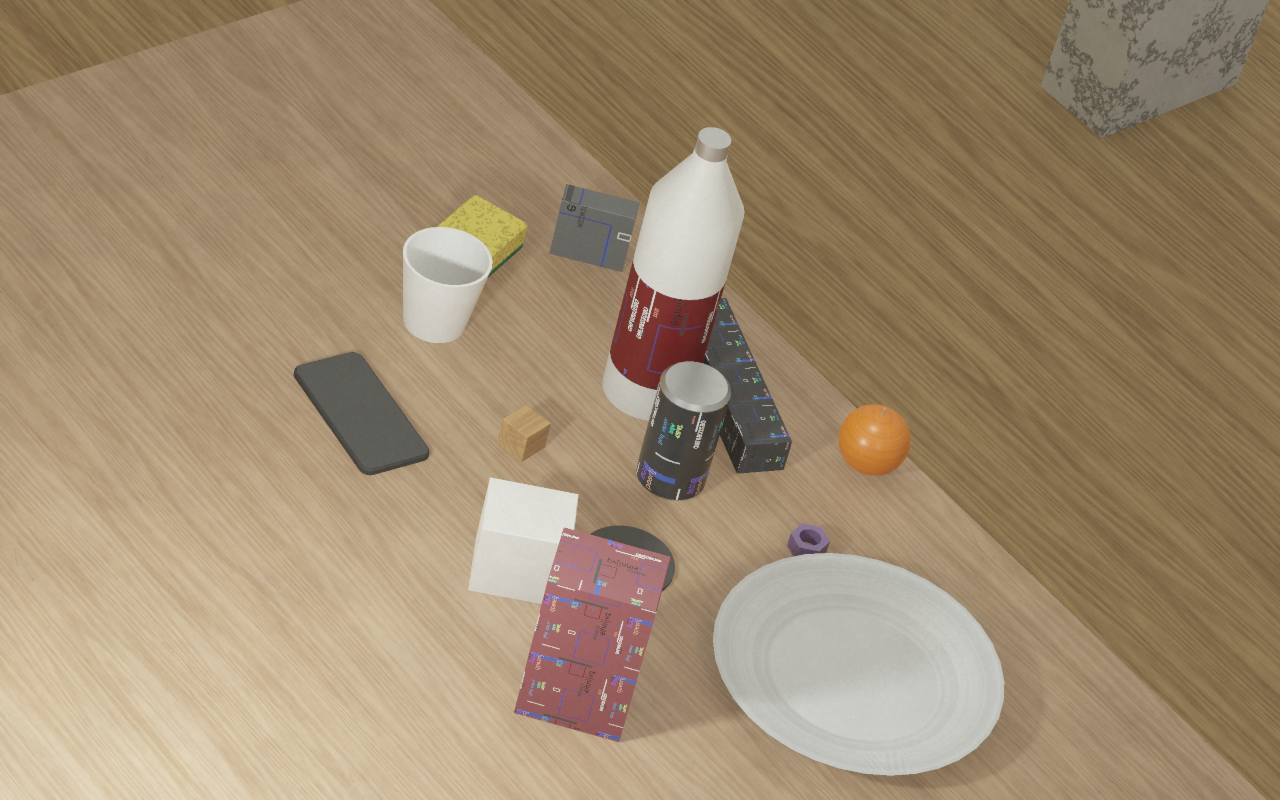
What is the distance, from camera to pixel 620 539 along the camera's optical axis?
3.33 metres

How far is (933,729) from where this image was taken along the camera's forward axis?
3222mm

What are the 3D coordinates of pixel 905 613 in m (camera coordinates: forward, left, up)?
(3.319, -0.241, -0.193)

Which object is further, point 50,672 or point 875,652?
point 875,652

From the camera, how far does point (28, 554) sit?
3.17m

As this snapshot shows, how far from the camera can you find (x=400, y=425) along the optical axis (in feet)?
11.06

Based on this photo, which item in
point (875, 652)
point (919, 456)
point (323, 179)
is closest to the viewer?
point (875, 652)

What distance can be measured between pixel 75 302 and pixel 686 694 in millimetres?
700

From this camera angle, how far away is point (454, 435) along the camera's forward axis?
11.115 feet

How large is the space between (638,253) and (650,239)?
3.3cm

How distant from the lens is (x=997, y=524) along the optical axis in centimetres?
478.1

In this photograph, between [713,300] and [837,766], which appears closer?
[837,766]

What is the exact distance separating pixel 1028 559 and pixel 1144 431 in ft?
1.10

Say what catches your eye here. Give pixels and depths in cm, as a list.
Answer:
- box (591, 634): 307.0 cm
- phone (361, 413): 337.3 cm

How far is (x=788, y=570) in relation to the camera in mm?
3316

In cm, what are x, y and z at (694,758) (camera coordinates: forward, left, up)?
(315.3, -4.7, -30.9)

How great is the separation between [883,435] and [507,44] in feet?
6.66

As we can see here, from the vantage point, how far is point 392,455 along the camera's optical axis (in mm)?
3341
